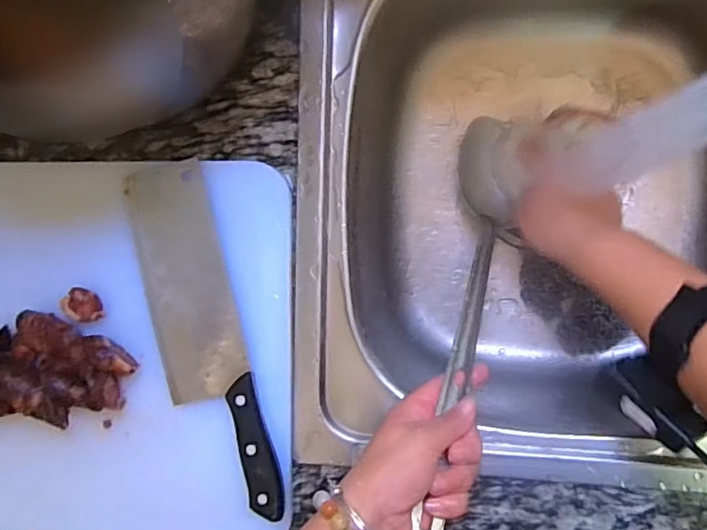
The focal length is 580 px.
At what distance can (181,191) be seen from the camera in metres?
0.442

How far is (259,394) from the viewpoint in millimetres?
434

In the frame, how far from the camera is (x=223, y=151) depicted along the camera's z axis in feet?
1.467

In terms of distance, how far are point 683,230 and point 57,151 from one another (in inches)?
20.93

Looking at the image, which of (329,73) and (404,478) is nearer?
(404,478)

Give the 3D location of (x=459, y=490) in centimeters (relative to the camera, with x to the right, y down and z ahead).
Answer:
(6.8, 14.4, 36.9)

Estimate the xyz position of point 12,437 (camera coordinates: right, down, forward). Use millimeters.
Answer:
(-264, 134, 481)

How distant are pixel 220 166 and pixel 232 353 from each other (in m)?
0.139

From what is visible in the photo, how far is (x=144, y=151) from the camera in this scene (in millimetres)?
457

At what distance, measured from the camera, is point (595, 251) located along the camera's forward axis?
0.377 meters

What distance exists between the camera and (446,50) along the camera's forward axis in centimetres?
53.2

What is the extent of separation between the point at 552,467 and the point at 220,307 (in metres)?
0.270

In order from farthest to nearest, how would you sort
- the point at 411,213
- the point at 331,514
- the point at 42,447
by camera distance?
the point at 411,213, the point at 42,447, the point at 331,514

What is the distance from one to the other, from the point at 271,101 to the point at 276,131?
0.073 feet

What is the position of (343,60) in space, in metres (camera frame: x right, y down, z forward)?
(-0.007, -0.149, 0.421)

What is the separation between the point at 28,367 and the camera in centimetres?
44.9

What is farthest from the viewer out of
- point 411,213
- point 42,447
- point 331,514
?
point 411,213

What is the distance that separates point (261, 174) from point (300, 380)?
0.157 meters

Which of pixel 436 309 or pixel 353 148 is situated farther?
pixel 436 309

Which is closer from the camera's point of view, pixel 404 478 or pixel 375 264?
pixel 404 478

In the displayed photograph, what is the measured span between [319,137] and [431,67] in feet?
0.566

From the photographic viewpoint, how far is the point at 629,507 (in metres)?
0.404

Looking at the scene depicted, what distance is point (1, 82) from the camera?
0.430 meters
